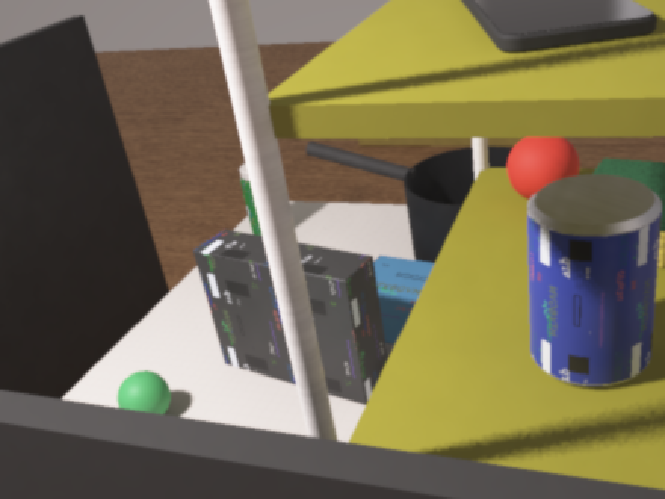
Q1. What's the distance to the ball at x=144, y=392 from the camera position?
A1. The camera is 815 mm from the ball at x=144, y=392.

Q2. What's the distance to the can at x=593, y=277 from the camera position?
A2. The camera is 405 mm from the can at x=593, y=277.

Q3. What's the distance to the phone at x=552, y=11 from the camera position?
A3. The camera is 353 mm from the phone at x=552, y=11.

Q4. What's the distance to the point at x=416, y=253 from the camera position?
A4. The camera is 1052 mm from the point at x=416, y=253.

